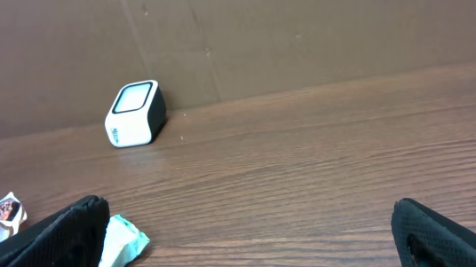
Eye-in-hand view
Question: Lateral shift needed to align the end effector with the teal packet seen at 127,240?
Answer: Close to 5.4 in to the left.

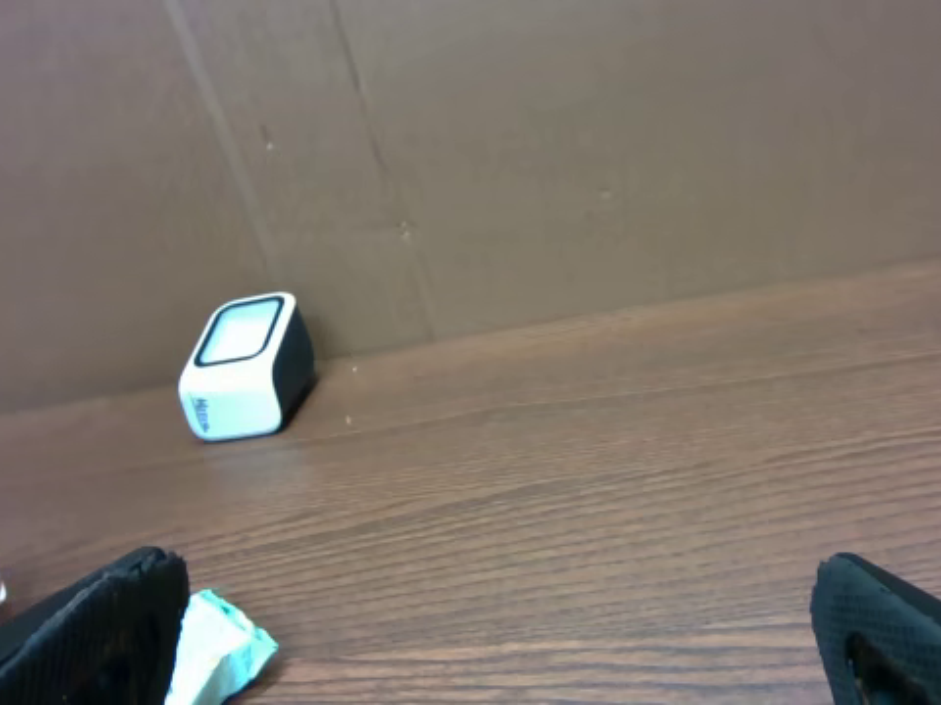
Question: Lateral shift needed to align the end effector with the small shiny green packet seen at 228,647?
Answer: Close to 5.4 in to the left.

